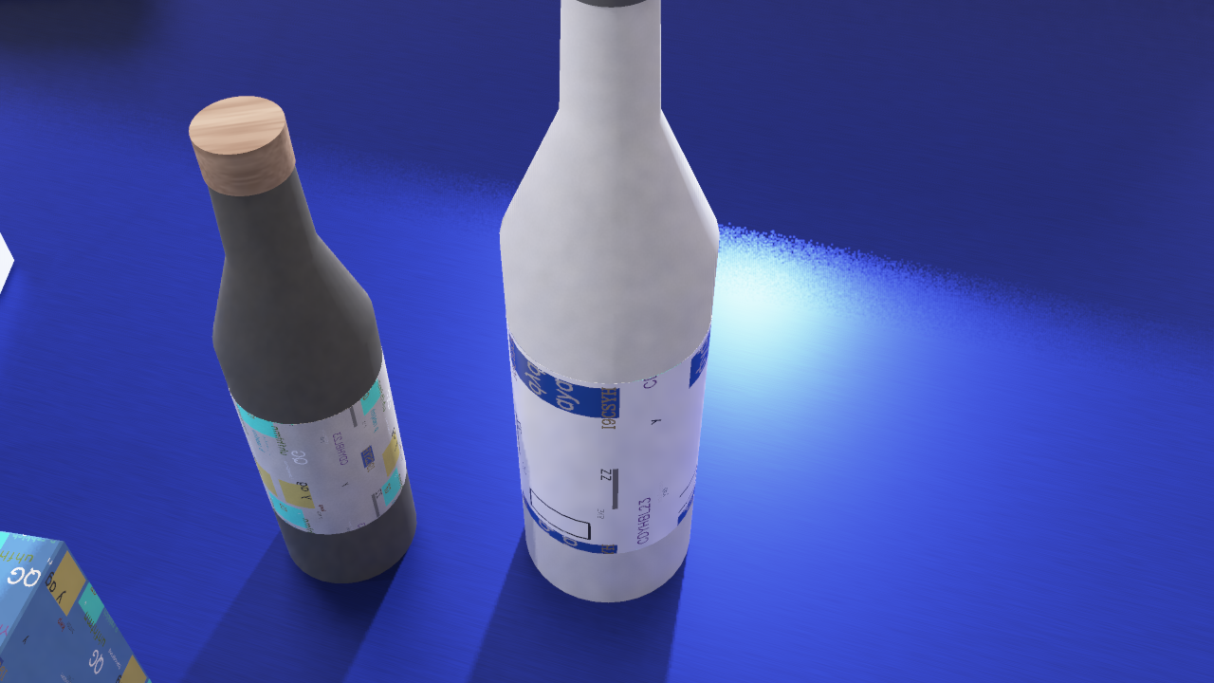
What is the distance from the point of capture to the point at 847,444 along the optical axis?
1.908 feet

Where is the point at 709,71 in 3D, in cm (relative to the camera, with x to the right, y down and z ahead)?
(6.8, -17.9, 78.8)

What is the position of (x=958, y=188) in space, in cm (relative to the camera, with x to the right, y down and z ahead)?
(21.0, -9.2, 71.0)

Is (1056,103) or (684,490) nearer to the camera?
(684,490)

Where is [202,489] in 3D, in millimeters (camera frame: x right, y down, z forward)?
(-192, 70, 563)

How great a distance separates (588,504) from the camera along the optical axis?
0.47 metres

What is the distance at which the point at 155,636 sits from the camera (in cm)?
51.1

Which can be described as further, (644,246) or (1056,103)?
(1056,103)

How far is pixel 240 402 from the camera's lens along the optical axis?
1.464ft

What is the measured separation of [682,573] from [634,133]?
24.1 centimetres

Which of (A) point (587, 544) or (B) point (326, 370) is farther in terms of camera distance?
(A) point (587, 544)

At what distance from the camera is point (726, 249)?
67.4 cm

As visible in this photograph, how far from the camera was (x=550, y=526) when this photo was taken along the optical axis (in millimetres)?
493

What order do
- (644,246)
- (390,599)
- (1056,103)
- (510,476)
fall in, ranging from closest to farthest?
1. (644,246)
2. (390,599)
3. (510,476)
4. (1056,103)

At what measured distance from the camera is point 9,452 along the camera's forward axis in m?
0.58

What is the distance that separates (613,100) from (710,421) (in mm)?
270

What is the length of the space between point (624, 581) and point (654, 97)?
0.766 feet

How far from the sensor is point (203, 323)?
0.64 m

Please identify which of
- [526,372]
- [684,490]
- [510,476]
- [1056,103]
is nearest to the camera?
[526,372]

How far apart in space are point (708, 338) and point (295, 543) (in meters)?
0.21

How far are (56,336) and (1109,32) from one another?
2.295 ft

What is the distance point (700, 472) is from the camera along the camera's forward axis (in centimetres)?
57.0

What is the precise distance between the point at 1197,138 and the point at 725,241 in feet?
1.04
